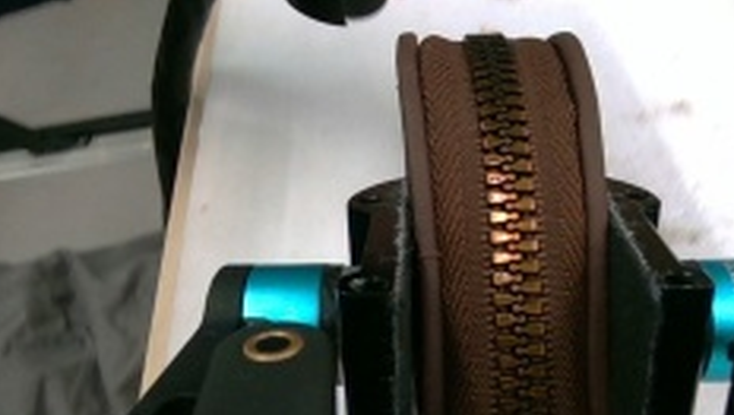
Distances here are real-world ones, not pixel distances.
Could you work out the distance between the spot at pixel column 628, row 137 and the spot at pixel column 261, row 185? Answer: 15 cm.
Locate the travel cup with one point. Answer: Not in this picture.
Which sits closer to the camera, the zipper or the spot at pixel column 109, row 391, in this frame? Answer: The zipper.
